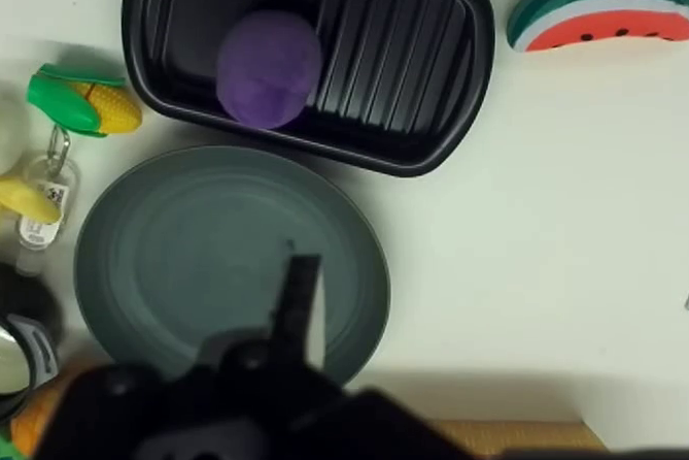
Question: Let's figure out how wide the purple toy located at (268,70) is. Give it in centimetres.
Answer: 7.1 centimetres

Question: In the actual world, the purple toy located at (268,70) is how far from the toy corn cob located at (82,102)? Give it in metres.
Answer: 0.142 metres

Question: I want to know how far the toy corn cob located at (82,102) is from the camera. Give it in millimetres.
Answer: 535 millimetres

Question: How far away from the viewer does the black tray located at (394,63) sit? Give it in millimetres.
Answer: 546 millimetres

